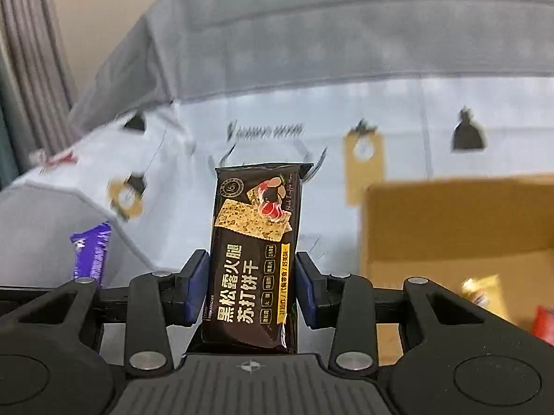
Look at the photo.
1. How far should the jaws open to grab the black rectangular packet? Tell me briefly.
The black rectangular packet is roughly 31 mm across.
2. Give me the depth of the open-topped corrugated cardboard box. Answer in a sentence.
Measured from the camera, the open-topped corrugated cardboard box is 286 mm away.
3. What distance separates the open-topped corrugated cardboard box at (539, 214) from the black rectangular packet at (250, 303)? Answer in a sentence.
The distance from the open-topped corrugated cardboard box at (539, 214) to the black rectangular packet at (250, 303) is 357 mm.
